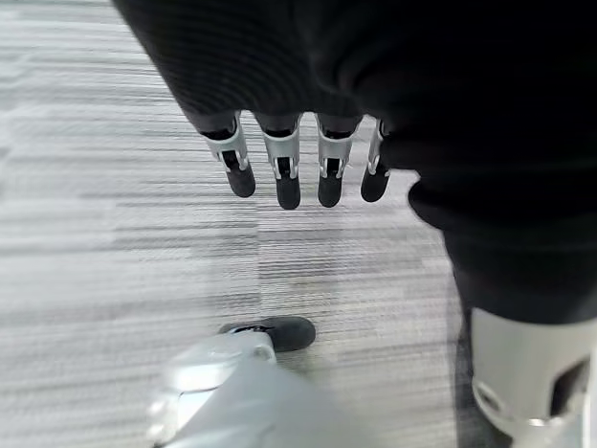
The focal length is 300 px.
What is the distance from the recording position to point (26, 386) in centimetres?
47.8

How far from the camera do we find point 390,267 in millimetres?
566

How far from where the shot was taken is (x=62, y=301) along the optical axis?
20.02 inches

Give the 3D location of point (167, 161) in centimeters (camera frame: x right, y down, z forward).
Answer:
(-24.0, -11.5, 56.7)

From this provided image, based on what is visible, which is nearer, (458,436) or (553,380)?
(553,380)

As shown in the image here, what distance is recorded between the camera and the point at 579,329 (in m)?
0.059

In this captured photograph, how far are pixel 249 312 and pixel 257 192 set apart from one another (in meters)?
0.221

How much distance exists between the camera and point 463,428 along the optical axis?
20.71 inches

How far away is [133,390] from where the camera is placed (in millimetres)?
488

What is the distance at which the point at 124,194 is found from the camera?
54.8 cm

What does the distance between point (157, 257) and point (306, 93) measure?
52.4 cm

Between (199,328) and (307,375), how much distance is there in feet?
0.677

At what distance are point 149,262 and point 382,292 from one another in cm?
42.4

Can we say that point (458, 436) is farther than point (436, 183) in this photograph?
Yes

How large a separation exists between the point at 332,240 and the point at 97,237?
1.364 feet

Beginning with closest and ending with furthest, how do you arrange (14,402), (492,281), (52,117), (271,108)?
(492,281), (271,108), (14,402), (52,117)

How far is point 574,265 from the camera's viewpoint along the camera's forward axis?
54 millimetres

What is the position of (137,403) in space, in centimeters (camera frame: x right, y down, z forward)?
(-26.4, 29.4, 48.4)

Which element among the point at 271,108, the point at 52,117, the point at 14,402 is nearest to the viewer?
the point at 271,108

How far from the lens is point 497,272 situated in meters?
0.061

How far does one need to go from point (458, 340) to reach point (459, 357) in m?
0.031

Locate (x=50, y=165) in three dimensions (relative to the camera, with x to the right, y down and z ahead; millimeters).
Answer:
(-436, -103, 546)

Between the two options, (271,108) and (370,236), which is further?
(370,236)
